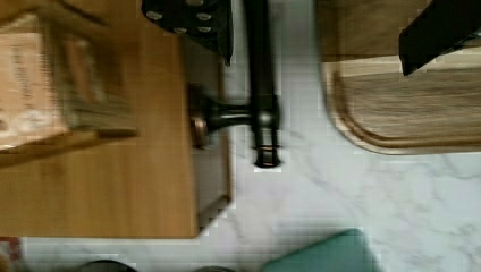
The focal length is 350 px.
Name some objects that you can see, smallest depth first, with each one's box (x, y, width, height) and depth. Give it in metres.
1. cardboard box: [0, 5, 136, 162], 0.180 m
2. wooden tray: [318, 0, 163, 154], 0.310 m
3. green plastic object: [262, 229, 119, 43], 0.326 m

